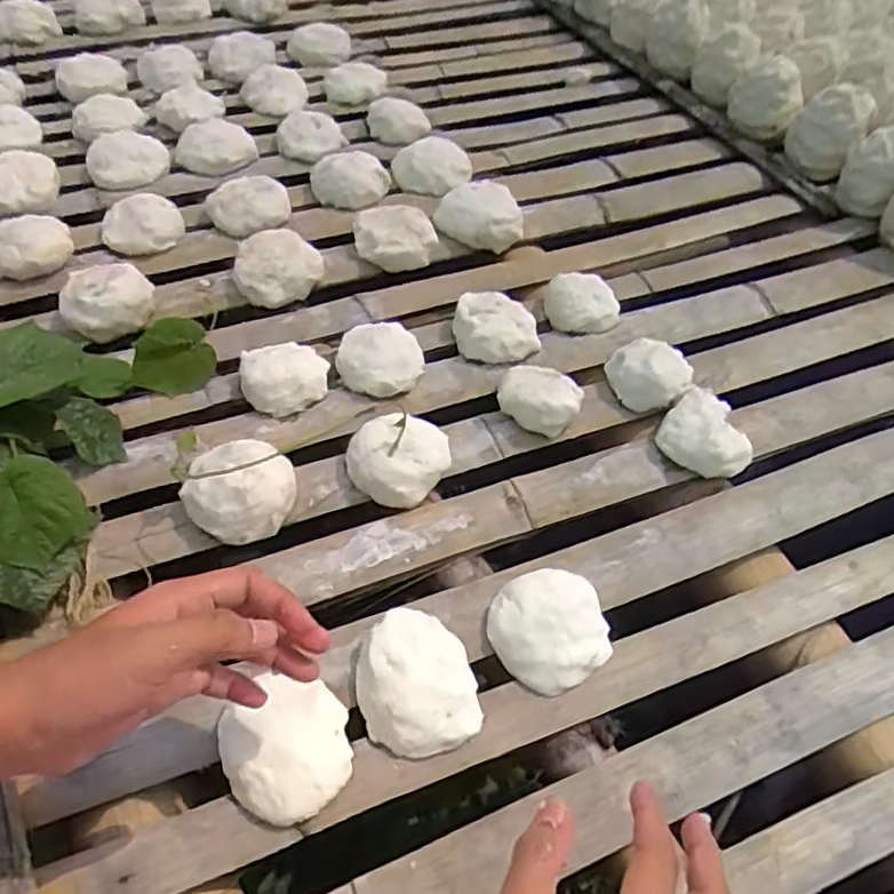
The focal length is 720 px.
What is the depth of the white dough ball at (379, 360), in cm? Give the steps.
Edge pixels: (335, 360), (424, 360)
Actual span: about 8.3 cm
Span in the image = 424 - 335 = 89 px
Distance from the camera = focal length * actual span / span in the image = 720 * 8.3 / 89 = 67.1 cm
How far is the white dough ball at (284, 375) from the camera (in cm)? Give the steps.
Edge pixels: (239, 377), (328, 377)
Actual span: about 8.0 cm
Span in the image = 328 - 239 = 89 px
Distance from the camera = focal length * actual span / span in the image = 720 * 8.0 / 89 = 64.7 cm
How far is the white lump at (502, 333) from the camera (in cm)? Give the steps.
Edge pixels: (451, 328), (536, 328)
Actual span: about 8.2 cm
Span in the image = 536 - 451 = 85 px
Distance from the camera = focal length * actual span / span in the image = 720 * 8.2 / 85 = 69.5 cm
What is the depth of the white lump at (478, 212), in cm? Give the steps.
Edge pixels: (432, 217), (523, 217)
Actual span: about 10.0 cm
Span in the image = 523 - 432 = 91 px
Distance from the camera = focal length * actual span / span in the image = 720 * 10.0 / 91 = 79.1 cm
